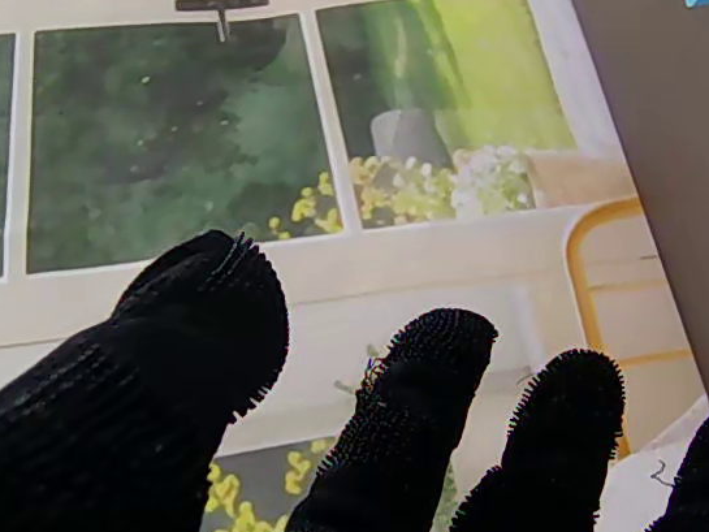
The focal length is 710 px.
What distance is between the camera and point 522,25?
548mm

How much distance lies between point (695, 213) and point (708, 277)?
0.04 meters

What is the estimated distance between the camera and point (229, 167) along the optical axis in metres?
0.50

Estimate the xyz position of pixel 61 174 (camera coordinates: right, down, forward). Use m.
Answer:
(-0.191, -0.060, 0.487)

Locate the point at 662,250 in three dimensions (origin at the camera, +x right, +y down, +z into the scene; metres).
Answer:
(0.213, -0.011, 0.474)

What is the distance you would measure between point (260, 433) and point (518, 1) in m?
0.38

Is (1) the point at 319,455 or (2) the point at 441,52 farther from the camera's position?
(2) the point at 441,52

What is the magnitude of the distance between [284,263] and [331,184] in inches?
2.58

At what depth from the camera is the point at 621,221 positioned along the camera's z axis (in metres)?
0.49

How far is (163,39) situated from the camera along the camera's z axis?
53.2 cm

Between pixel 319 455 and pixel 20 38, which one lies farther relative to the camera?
pixel 20 38

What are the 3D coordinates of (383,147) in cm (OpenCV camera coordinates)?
(2.2, -8.4, 50.6)

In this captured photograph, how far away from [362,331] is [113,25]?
29.3 cm

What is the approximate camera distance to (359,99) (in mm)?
520

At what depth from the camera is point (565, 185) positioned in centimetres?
49.8

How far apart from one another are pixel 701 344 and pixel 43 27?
1.663 ft

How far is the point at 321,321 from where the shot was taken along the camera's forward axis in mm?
463

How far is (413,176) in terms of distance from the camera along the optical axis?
1.635ft

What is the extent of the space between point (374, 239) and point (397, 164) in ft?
0.20

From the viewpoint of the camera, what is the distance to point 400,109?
51.7 centimetres
